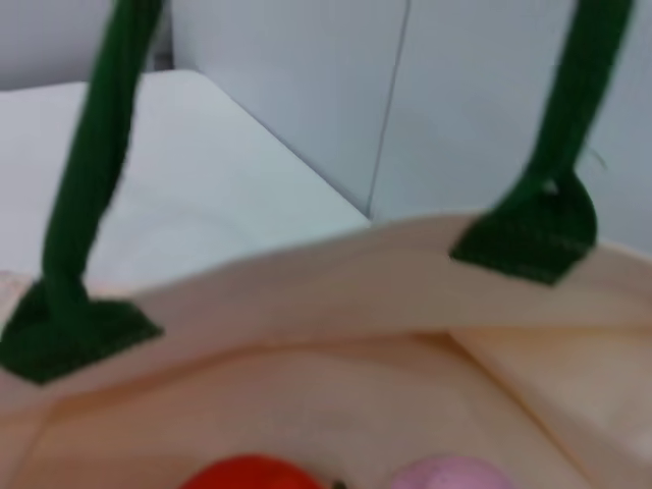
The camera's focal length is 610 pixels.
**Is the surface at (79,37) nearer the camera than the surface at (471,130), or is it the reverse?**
surface at (471,130)

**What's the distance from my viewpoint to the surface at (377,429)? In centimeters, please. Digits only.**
36.4

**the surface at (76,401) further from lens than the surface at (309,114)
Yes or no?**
No.

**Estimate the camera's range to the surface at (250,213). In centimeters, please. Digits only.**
53.5

